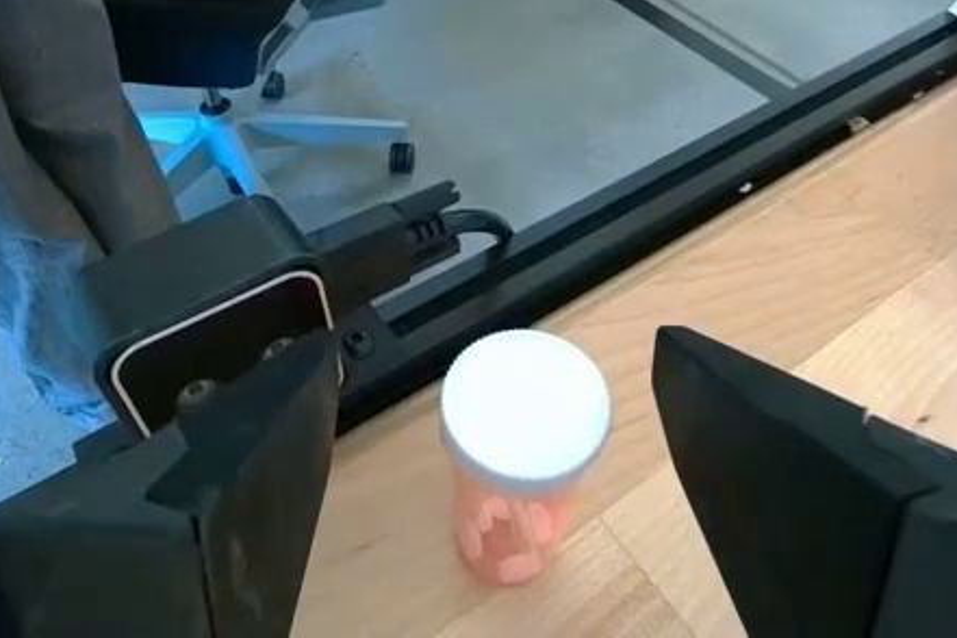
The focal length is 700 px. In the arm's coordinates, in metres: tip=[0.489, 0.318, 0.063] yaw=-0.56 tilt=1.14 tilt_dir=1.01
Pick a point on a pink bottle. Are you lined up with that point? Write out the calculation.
Pink bottle: pixel (524, 454)
Going straight down, the gripper lands at: (506, 378)
Offset right in the image ≈ 0.002 m
Offset up in the image ≈ -0.011 m
Image right, in the arm's axes = (cos(yaw), sin(yaw)) = (cos(-0.56), sin(-0.56)) = (0.847, -0.531)
Image up, in the arm's axes = (-sin(yaw), cos(yaw)) = (0.531, 0.847)
Move = offset right * image right + offset up * image up = 0.002 * (0.847, -0.531) + (-0.011) * (0.531, 0.847) = (-0.004, -0.010) m
Goal = tip + move = (0.489, 0.318) + (-0.004, -0.010) = (0.485, 0.308) m
Distance to move = sqrt((-0.004)^2 + (-0.010)^2) = 0.011 m
Lined up (within 0.02 m)? 0.011 < 0.02, so yes
